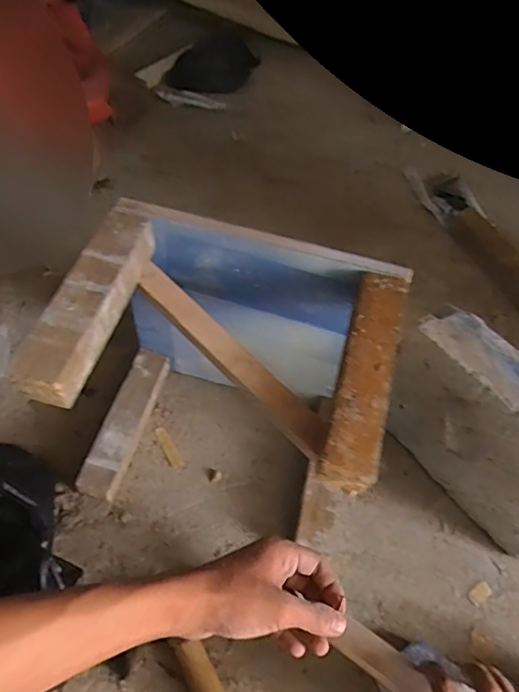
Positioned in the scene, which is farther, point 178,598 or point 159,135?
point 159,135

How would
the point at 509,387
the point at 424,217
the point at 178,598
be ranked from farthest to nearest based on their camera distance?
the point at 424,217 → the point at 509,387 → the point at 178,598

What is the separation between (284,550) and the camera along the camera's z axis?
0.396 meters

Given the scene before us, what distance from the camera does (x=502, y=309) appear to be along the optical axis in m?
0.820

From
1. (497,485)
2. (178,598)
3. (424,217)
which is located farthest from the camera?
(424,217)

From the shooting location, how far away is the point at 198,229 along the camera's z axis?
498mm

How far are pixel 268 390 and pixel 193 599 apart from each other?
0.585ft

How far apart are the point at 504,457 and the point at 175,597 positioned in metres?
0.367

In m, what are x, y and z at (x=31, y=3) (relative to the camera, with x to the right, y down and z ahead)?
(-0.488, -0.730, 1.109)

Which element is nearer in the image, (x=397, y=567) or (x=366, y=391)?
(x=366, y=391)

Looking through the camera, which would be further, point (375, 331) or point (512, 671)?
point (512, 671)

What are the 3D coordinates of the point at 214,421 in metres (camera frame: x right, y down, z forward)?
(-0.060, 0.102, 0.684)

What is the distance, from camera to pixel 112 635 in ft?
1.024

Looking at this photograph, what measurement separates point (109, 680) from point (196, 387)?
35.6 centimetres

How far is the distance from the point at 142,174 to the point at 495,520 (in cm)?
81.1

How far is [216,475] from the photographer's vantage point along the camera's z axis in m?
0.634

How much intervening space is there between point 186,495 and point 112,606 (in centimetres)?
31.0

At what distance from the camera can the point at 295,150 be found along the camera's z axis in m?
1.026

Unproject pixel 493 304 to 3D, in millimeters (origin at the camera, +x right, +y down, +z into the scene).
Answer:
(376, -66, 827)

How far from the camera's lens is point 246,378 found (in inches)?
17.70

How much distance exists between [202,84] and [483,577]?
3.573 ft

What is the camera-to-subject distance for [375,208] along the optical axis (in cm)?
93.0

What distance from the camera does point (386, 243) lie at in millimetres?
891
